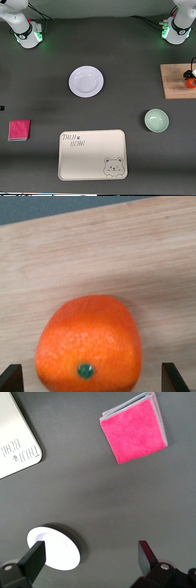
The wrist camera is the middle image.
What's the z-distance of the orange located at 89,351 from the camera?
Close to 12.9 centimetres.
What's the distance to the board located at 186,274 from the camera position?
The board located at 186,274 sits about 16.7 centimetres away.
In terms of distance from the camera, by what margin does the spot at 58,226 exceed the spot at 119,380?
About 3.4 centimetres.
The spot at 100,340 is how far from the camera?
12.9 centimetres from the camera.
Please compute the straight-line distance between the board located at 186,274 and the spot at 100,340.
8.2 centimetres or so.
The spot at 120,228 is how far from the camera?
Maybe 16.3 centimetres.
